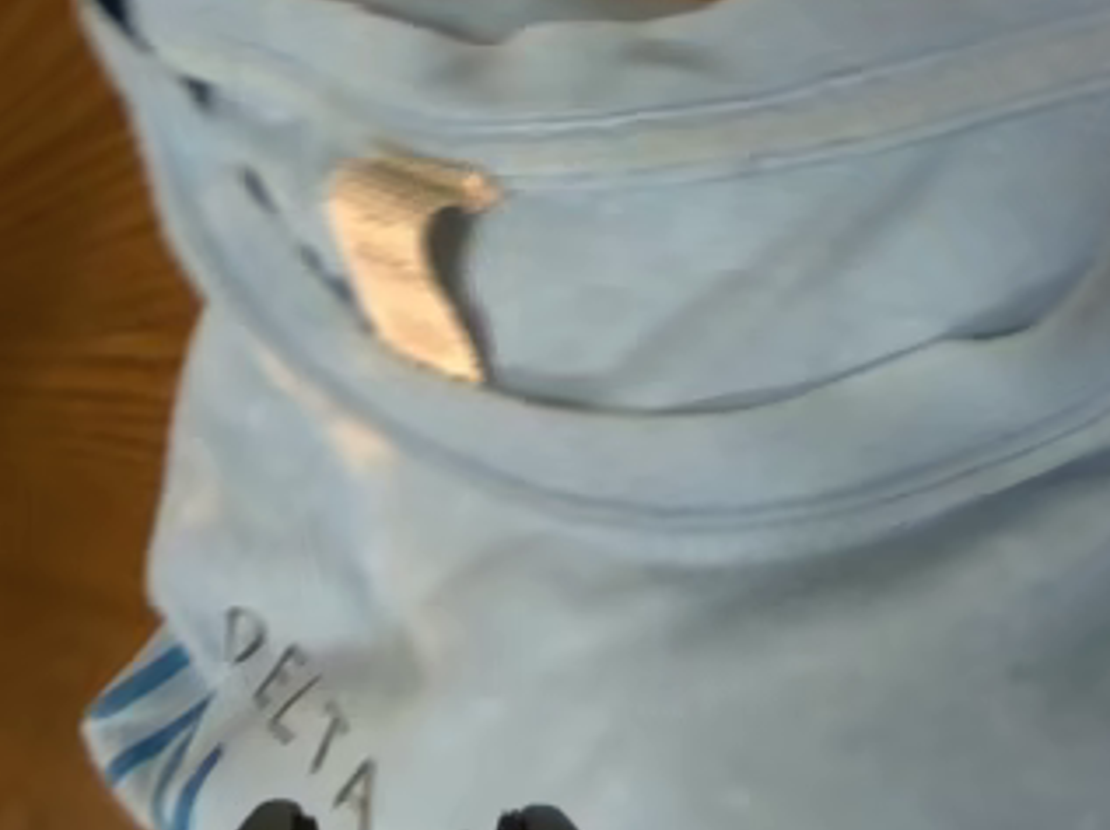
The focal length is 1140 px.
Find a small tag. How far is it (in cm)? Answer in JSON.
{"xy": [393, 190], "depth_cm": 17.9}
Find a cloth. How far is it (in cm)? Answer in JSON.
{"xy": [985, 274], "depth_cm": 14.2}
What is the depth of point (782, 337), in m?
0.155
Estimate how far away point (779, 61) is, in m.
0.146
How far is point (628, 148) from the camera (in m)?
0.157
